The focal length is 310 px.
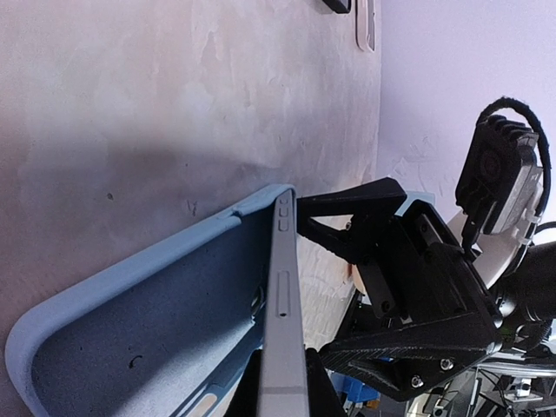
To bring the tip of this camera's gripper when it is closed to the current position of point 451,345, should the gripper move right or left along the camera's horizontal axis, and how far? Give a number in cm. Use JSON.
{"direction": "right", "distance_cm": 7.1}

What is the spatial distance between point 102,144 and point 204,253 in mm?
51

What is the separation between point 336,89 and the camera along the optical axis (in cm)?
25.7

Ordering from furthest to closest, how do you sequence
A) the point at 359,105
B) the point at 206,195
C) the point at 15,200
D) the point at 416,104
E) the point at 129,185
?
the point at 416,104
the point at 359,105
the point at 206,195
the point at 129,185
the point at 15,200

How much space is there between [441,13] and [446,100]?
7.94 inches

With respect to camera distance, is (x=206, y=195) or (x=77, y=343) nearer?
(x=77, y=343)

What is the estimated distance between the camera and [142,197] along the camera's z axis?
0.08m

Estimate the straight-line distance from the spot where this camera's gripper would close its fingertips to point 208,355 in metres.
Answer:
0.04

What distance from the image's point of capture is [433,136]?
0.61 metres

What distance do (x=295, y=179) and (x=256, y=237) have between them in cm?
7.3

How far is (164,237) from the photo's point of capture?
0.10m

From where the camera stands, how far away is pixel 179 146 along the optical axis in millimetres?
95

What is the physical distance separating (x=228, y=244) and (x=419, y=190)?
639mm

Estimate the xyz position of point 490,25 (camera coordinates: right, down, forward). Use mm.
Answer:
(459, -399, 471)

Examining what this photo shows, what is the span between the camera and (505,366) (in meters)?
0.64

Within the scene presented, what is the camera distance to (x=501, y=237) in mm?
138

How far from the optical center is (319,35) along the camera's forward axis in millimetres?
199

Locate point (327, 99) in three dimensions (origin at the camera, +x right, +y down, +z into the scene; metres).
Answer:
(0.039, -0.088, 0.235)

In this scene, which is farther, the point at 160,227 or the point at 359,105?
the point at 359,105

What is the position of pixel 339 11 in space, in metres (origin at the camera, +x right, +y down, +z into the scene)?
(0.051, -0.167, 0.219)

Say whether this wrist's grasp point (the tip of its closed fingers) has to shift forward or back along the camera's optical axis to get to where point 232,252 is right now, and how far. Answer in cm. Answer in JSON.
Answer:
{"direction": "forward", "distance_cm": 2.4}

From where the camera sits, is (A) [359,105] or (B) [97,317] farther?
(A) [359,105]

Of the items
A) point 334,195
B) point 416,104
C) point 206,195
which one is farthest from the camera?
point 416,104

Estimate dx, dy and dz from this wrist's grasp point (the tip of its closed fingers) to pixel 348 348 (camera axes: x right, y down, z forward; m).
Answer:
(0.026, 0.003, 0.014)

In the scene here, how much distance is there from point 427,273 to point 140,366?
0.15 meters

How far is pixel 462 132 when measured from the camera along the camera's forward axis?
0.57m
